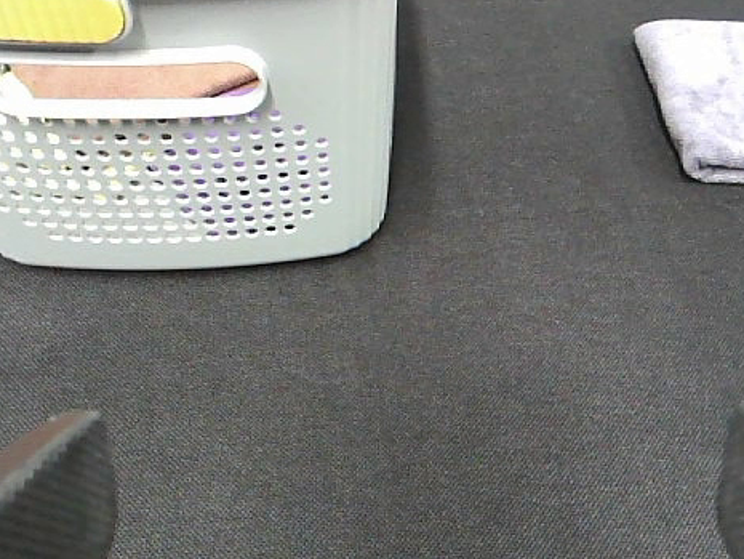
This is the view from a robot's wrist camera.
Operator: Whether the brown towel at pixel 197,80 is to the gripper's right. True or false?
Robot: False.
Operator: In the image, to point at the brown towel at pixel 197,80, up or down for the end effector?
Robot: Up.
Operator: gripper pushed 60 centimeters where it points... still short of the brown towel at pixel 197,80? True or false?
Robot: False.
